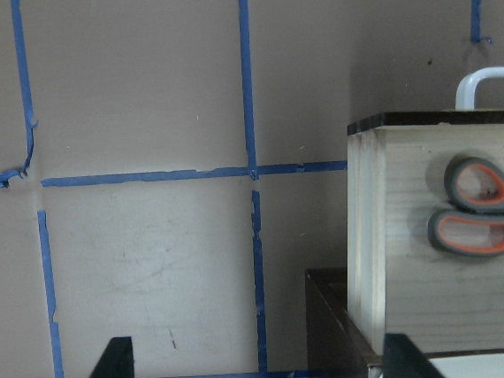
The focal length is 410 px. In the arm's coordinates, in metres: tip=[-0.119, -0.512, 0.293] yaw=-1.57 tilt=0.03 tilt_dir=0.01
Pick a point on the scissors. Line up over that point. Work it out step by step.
Scissors: at (479, 212)
Spot straight below the gripper: (236, 227)
Gap right in the picture ≈ 0.193 m
Gap up in the picture ≈ 0.028 m
Picture right, in the arm's axes = (cos(yaw), sin(yaw)) = (cos(-1.57), sin(-1.57)) = (0.001, -1.000)
Picture up, in the arm's axes = (-sin(yaw), cos(yaw)) = (1.000, 0.001)
Move = gap right · picture right + gap up · picture up = 0.193 · (0.001, -1.000) + 0.028 · (1.000, 0.001) = (0.028, -0.193) m
Target = tip + move = (-0.119, -0.512) + (0.028, -0.193) = (-0.091, -0.705) m
Distance to move = √(0.028² + (-0.193)²) = 0.195 m
Lined up to begin with (within 0.02 m)? 0.195 ≥ 0.02, so no
